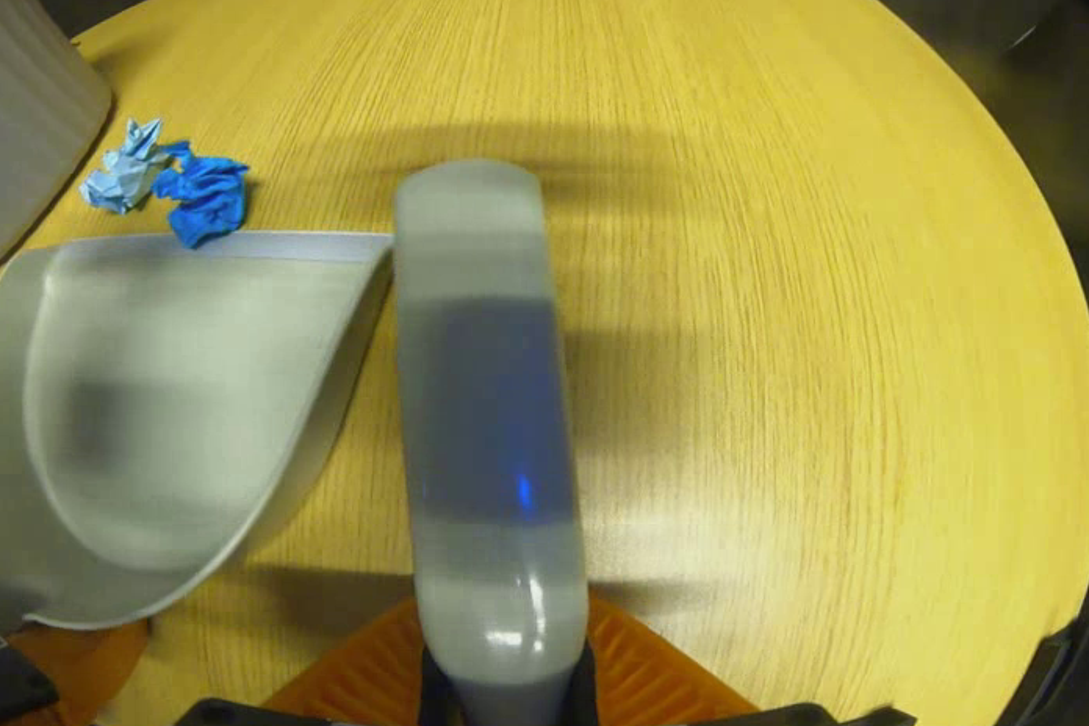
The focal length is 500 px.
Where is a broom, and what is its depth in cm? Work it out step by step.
Location: (481, 416)
Endpoints: (415, 565), (582, 548)
Apparent span = √((582 − 415)² + (565 − 548)²) = 168 px
True span ≈ 3.4 cm
Distance = focal length × true span ÷ apparent span = 500 × 3.4 ÷ 168 = 10.1 cm
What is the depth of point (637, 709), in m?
0.077
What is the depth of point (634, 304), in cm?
15.3
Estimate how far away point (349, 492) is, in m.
0.148
